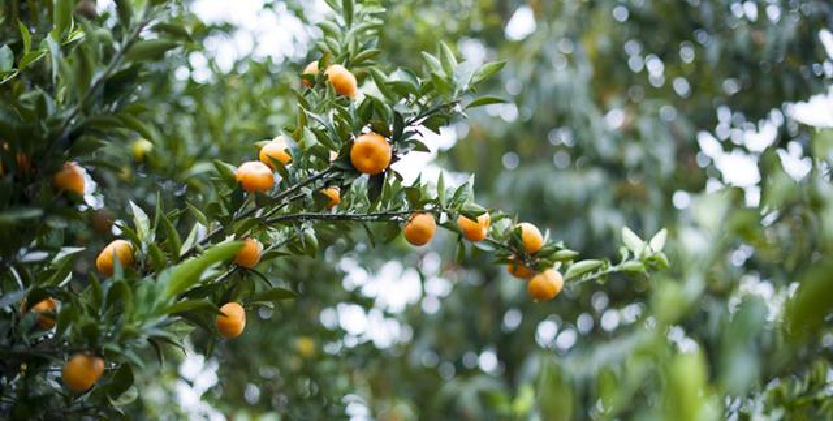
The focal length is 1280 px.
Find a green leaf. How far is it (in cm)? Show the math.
Pixel: (197, 267)
Edges: (165, 287), (241, 241)
Apparent size = sqrt((241 - 165)^2 + (287 - 241)^2) = 89 px
Physical size ≈ 8.0 cm
Distance from the camera = focal length * physical size / apparent size = 1280 * 8.0 / 89 = 115.1 cm
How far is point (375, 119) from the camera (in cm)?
134.9
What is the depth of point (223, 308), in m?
1.342
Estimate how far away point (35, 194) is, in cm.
118.1
